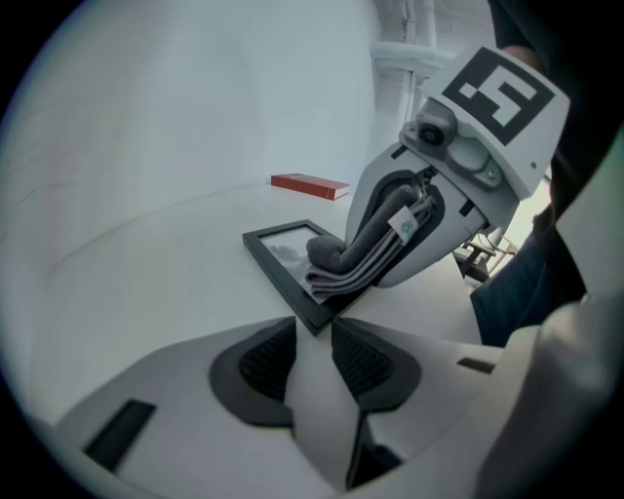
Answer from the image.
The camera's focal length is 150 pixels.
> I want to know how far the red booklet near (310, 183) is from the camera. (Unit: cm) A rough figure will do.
44 cm.
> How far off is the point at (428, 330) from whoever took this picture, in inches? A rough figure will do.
4 in.
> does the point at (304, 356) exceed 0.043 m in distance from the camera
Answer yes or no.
Yes.
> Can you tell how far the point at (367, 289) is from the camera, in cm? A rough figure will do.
14 cm.
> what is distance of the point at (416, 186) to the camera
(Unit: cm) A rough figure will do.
10 cm.
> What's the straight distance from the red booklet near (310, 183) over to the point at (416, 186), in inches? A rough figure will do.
15 in.
